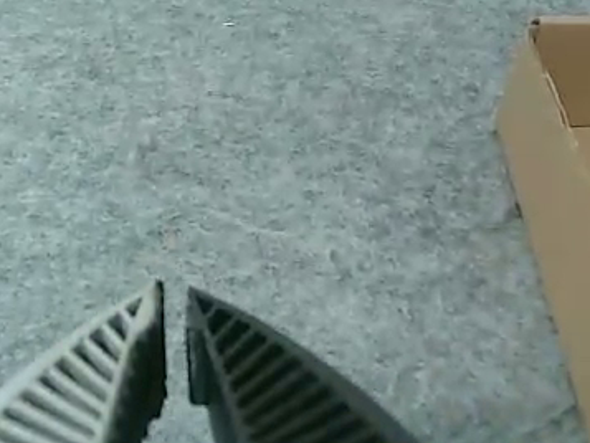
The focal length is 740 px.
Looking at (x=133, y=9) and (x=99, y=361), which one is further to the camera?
(x=133, y=9)

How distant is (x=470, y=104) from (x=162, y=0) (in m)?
0.140

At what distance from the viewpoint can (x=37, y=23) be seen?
1.008ft

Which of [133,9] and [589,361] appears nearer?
[589,361]

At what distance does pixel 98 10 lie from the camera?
315 mm

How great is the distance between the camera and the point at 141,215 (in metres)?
0.257

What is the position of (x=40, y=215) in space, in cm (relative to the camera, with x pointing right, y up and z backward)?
(-8.8, 0.2, -25.3)

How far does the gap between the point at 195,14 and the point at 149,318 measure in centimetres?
22.9

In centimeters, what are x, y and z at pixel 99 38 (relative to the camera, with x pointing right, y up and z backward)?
(-8.2, 7.7, -30.5)

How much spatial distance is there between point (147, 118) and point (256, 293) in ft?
0.280

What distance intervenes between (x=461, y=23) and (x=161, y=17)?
132 millimetres

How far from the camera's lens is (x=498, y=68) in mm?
315

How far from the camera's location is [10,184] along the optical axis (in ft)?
0.848

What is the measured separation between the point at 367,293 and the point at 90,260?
0.093 m

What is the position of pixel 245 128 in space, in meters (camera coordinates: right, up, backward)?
(-0.019, 0.036, -0.284)

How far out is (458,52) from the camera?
1.045 ft

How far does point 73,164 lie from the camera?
0.265 m

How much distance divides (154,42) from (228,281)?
4.70 inches

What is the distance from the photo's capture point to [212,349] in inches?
4.43

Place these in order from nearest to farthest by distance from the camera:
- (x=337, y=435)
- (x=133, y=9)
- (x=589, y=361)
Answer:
(x=337, y=435), (x=589, y=361), (x=133, y=9)

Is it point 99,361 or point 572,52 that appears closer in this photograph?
point 99,361

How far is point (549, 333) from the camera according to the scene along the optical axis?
0.244 meters

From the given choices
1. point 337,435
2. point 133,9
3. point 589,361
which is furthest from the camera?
point 133,9
